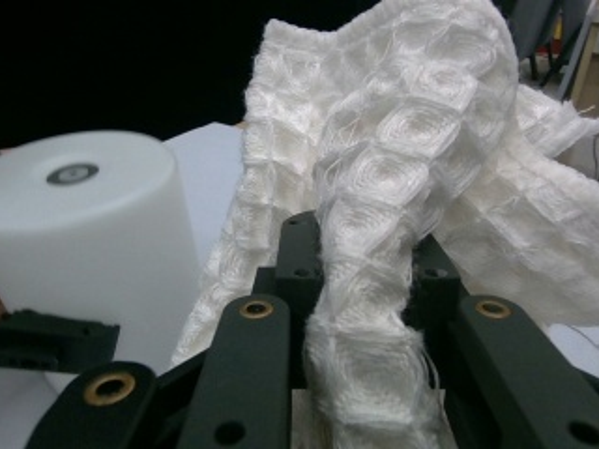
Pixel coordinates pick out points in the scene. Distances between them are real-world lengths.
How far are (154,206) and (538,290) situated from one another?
0.142 m

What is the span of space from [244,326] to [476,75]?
0.072 m

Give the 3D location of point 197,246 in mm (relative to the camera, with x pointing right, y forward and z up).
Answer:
(-85, 347, -18)

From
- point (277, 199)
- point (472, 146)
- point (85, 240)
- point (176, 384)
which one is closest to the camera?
point (176, 384)

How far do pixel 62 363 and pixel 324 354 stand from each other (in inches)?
5.17

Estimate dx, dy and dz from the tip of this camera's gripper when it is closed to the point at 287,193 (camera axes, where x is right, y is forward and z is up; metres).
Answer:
(-0.017, 0.011, 0.016)

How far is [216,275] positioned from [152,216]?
6.3cm

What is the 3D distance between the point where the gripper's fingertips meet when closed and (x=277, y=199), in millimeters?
26

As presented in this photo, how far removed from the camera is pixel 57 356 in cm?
15.4

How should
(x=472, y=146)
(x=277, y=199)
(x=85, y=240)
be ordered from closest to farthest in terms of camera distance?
(x=472, y=146) → (x=277, y=199) → (x=85, y=240)

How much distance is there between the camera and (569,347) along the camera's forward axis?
22.4 centimetres

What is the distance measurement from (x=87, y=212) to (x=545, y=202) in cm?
15.0

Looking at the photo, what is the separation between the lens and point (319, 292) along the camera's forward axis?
0.079 m

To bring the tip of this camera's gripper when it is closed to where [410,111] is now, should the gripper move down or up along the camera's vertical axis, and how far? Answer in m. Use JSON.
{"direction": "up", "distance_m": 0.031}

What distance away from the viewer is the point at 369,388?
72 mm

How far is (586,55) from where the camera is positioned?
4.116 ft

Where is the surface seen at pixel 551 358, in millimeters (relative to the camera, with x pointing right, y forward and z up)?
(37, 59, -20)

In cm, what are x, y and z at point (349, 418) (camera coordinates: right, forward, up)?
(0.9, 7.1, -3.4)

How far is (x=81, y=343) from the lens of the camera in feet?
0.509

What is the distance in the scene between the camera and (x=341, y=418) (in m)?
0.071

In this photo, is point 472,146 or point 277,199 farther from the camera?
point 277,199

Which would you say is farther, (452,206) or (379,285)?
(452,206)

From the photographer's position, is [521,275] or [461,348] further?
[521,275]

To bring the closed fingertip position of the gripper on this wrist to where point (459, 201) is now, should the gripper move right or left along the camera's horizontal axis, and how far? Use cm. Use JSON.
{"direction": "right", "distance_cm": 2.5}

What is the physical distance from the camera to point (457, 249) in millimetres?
102

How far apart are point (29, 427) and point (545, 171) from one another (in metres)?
0.265

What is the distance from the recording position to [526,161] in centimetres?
9.5
